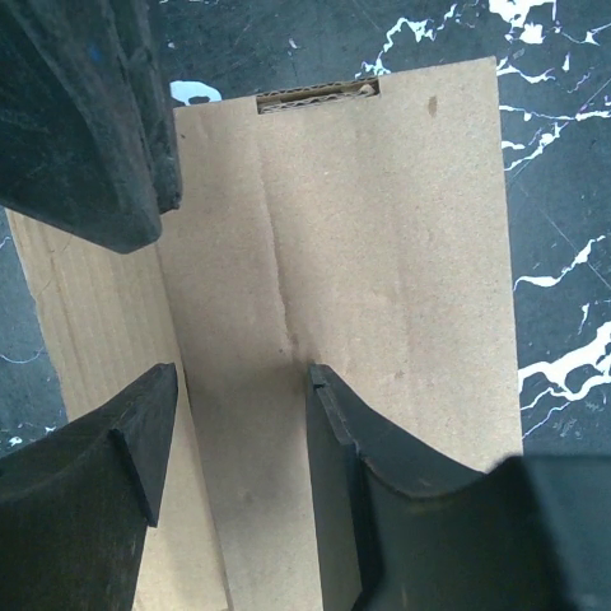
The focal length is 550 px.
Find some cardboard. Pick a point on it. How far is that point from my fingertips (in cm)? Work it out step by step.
Where the fingertips would meet: pixel (236, 376), depth ≈ 14.9 cm
Cardboard: pixel (334, 242), depth ≈ 14.1 cm
Ahead = object depth - fingertip depth = 14.1 - 14.9 = -0.8 cm
Right of the fingertips ≈ 2.5 cm
Down from the fingertips ≈ -3.5 cm
Distance = √(ahead² + right² + down²) = √((-0.8)² + 2.5² + (-3.5)²) = 4.4 cm
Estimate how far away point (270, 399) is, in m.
0.150
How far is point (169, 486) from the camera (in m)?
0.153
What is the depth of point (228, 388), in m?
0.148
